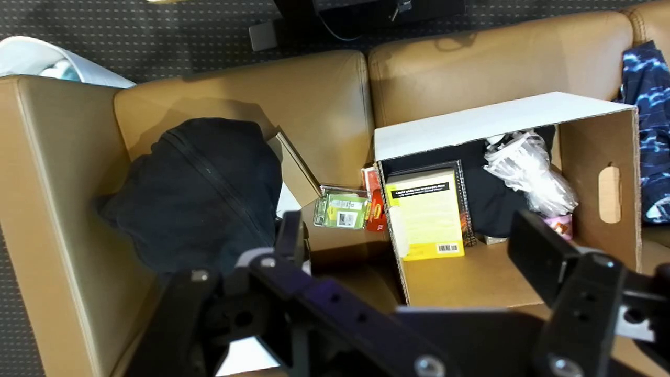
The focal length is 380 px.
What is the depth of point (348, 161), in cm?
87.9
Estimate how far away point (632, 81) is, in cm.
79.7
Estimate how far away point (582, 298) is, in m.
0.09
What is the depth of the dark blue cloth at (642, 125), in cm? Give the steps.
Actual span ≈ 39.6 cm
Opposite edges: (642, 43), (642, 221)
Span in pixels = 221 - 43 = 178 px
Depth = focal length × actual span / span in pixels = 380 × 39.6 / 178 = 84.5 cm
